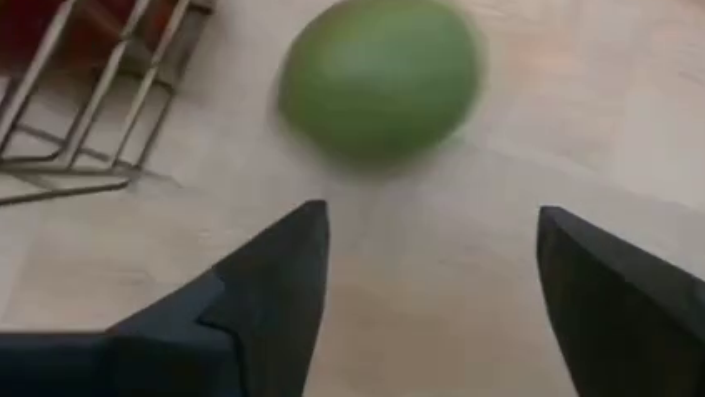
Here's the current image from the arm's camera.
Query: Tell me how wide the round green fruit at 380,74 is.
[A] 6 centimeters
[B] 8 centimeters
[C] 4 centimeters
Result: A
Query: Depth reading at the round green fruit at 380,74?
[A] 14 centimeters
[B] 60 centimeters
[C] 7 centimeters
[D] 29 centimeters
Result: A
